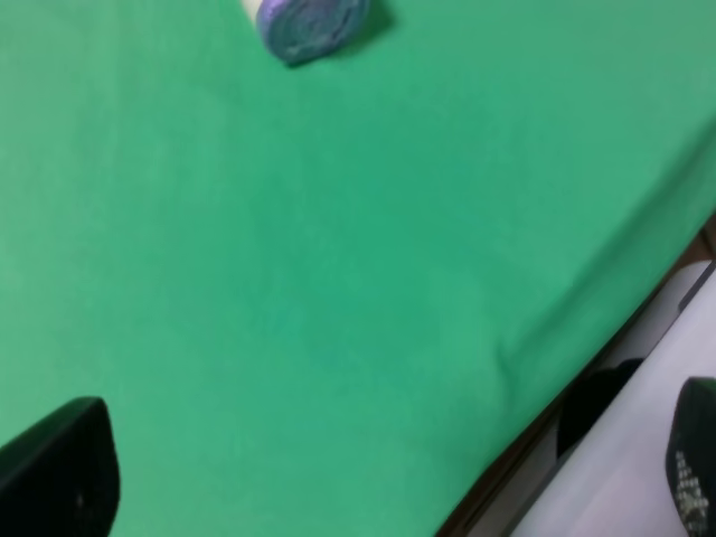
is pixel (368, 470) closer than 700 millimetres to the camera Yes.
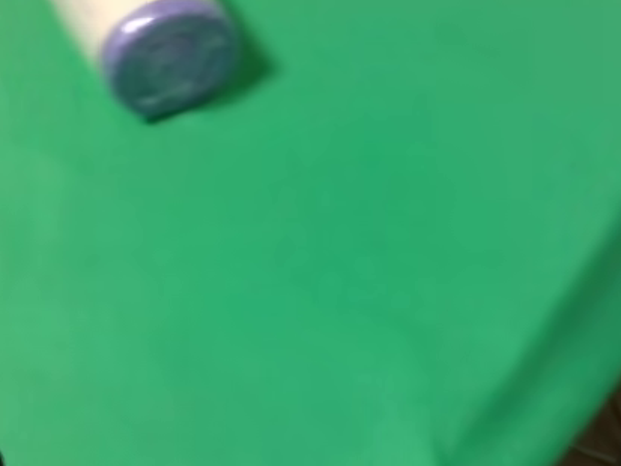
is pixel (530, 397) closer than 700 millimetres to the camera Yes.
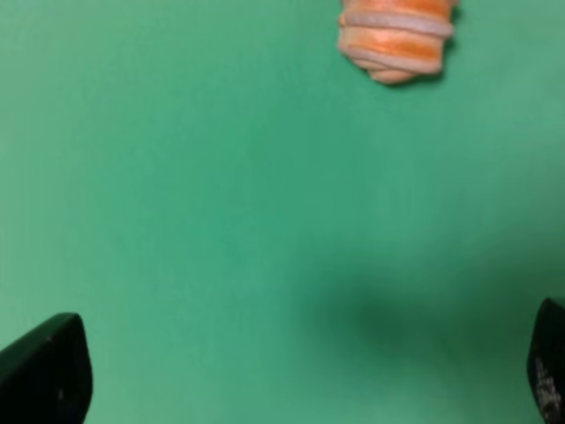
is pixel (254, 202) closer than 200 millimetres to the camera No.
